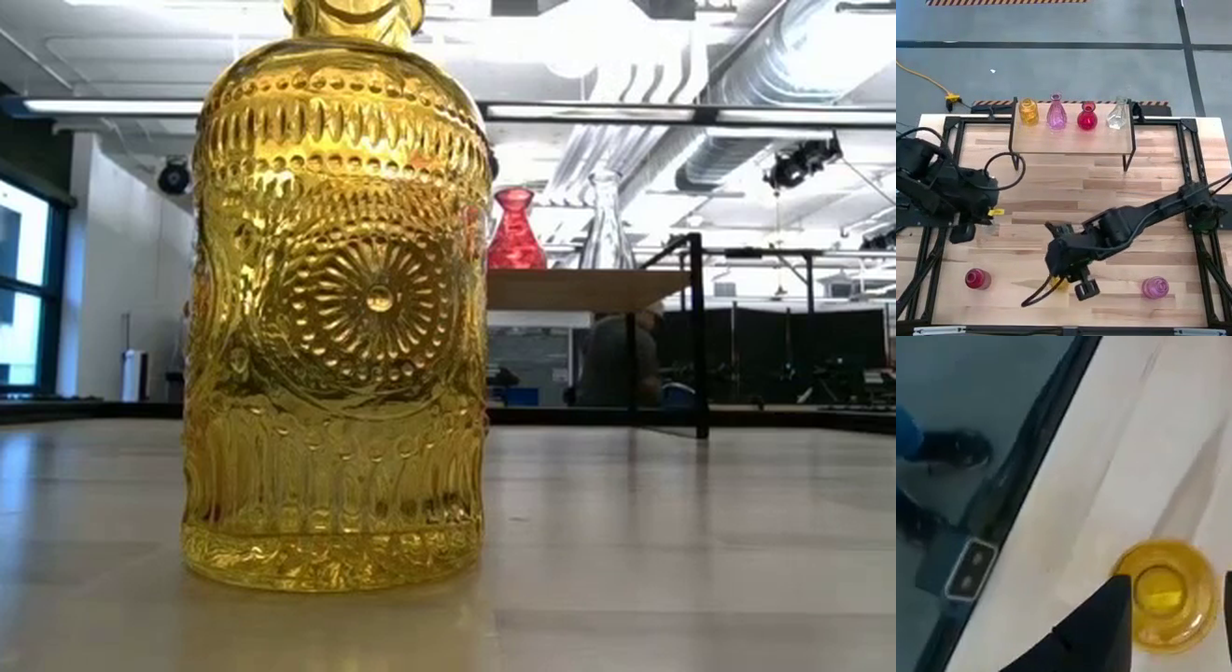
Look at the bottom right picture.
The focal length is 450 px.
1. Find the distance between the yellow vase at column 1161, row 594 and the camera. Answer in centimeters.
Looks like 20.7 centimeters.
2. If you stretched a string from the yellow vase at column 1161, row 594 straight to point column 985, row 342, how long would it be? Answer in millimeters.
Just about 1324 millimeters.
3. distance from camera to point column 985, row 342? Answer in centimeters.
I'd say 139.5 centimeters.
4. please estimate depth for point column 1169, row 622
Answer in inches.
8.4 inches from the camera.
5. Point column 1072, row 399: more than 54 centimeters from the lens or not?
No.
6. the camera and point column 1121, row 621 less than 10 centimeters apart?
Yes.
